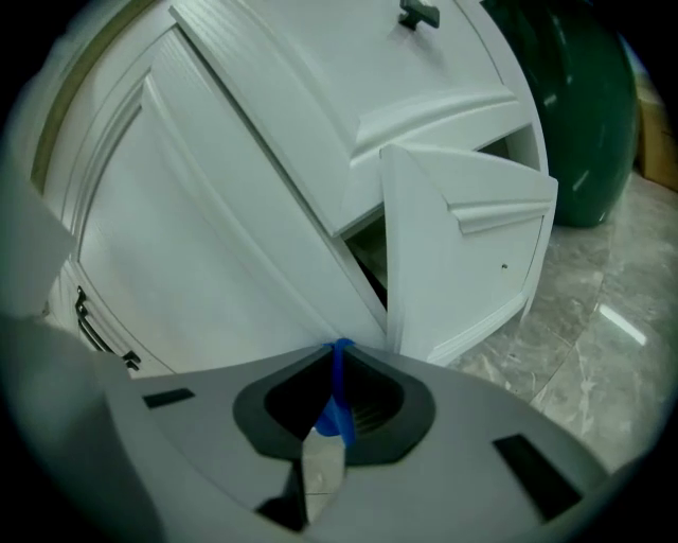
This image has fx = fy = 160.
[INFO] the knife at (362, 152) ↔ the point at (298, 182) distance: not in the image
